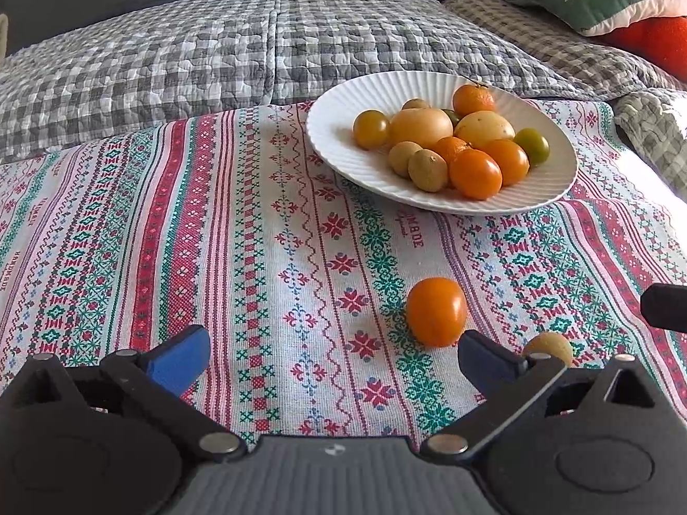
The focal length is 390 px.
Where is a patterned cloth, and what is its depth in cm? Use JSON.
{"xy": [81, 253], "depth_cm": 24.0}
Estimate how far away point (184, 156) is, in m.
0.318
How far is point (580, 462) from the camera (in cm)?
4.4
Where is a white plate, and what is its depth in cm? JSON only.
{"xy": [385, 91], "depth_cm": 33.8}
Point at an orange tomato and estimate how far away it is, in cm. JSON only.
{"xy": [436, 304], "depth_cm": 18.5}
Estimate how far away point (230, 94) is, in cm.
36.0
